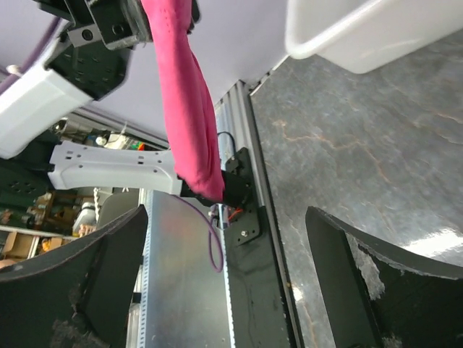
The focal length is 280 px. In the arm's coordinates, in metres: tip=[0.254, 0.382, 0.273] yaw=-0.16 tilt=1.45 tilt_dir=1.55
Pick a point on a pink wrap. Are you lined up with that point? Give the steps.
Pink wrap: at (187, 103)
Spot straight below the gripper: (413, 273)
Gap right in the image ≈ 0.035 m (measured in the arm's xy plane; from this camera angle, the point appears left of the landing spot)
Gap up in the image ≈ 0.022 m
Image right, in the arm's axes = (cos(yaw), sin(yaw)) = (cos(-0.16), sin(-0.16)) = (0.987, -0.159)
Image up, in the arm's axes = (-sin(yaw), cos(yaw)) = (0.159, 0.987)
Move = gap right · image right + gap up · image up = 0.035 · (0.987, -0.159) + 0.022 · (0.159, 0.987) = (0.038, 0.016) m
New position = tip + move = (0.254, 0.382) + (0.038, 0.016) = (0.292, 0.398) m
Length of the move = √(0.038² + 0.016²) = 0.041 m
Lined up (within 0.02 m)? 0.041 ≥ 0.02, so no
